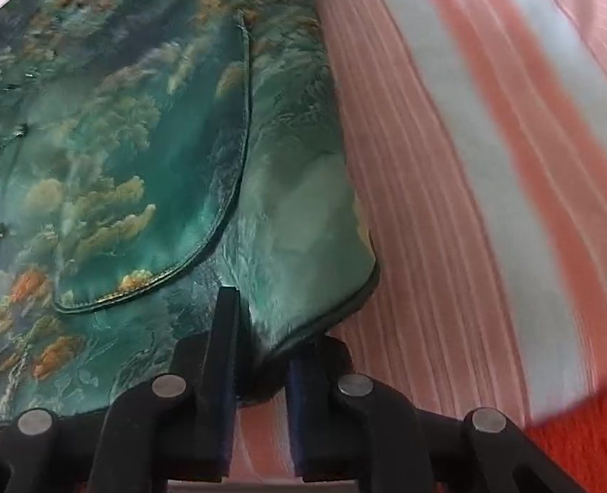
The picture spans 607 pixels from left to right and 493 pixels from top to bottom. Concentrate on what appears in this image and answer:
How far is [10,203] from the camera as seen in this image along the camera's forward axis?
0.787 feet

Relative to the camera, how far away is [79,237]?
0.648ft

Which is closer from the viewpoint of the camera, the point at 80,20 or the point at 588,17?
the point at 588,17

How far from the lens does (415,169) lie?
0.191 m

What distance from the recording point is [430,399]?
15.5 centimetres

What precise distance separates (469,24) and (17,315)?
30.1 cm

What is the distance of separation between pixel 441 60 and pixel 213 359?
0.194 metres

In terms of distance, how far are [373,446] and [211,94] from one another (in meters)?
0.182

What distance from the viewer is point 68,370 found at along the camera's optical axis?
6.66 inches

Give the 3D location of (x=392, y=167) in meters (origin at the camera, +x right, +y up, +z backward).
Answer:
(0.041, 0.036, -0.195)

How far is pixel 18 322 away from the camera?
7.56 inches

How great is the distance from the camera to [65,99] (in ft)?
0.868

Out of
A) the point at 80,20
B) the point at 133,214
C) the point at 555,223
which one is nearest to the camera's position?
the point at 555,223

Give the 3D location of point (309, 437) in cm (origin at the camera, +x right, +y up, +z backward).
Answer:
(0.2, -3.5, -7.5)

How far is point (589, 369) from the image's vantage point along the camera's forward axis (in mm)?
135

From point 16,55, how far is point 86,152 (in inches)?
11.75

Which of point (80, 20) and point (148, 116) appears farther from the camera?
point (80, 20)

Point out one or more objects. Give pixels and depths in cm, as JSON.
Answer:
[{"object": "pink-and-white striped cover", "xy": [569, 71], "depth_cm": 18.2}]
